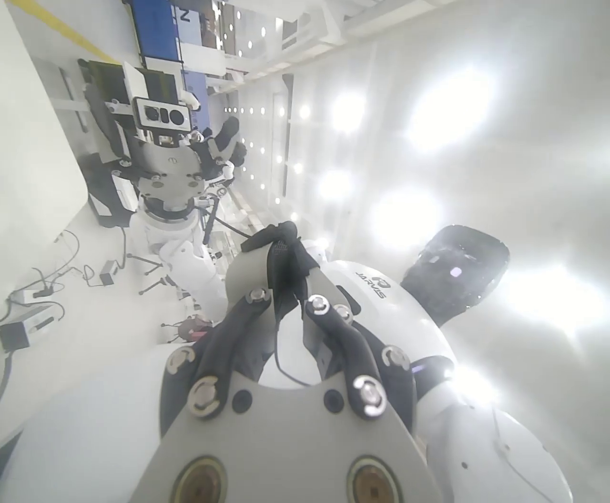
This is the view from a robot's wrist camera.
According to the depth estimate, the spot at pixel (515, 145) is 2.67 m from the camera.
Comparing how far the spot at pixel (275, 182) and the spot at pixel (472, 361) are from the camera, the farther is the spot at pixel (275, 182).
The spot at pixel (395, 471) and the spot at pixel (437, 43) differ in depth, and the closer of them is the spot at pixel (395, 471).
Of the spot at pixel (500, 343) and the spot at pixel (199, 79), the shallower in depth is the spot at pixel (500, 343).
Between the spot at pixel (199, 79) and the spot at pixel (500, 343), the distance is 7.86 m.
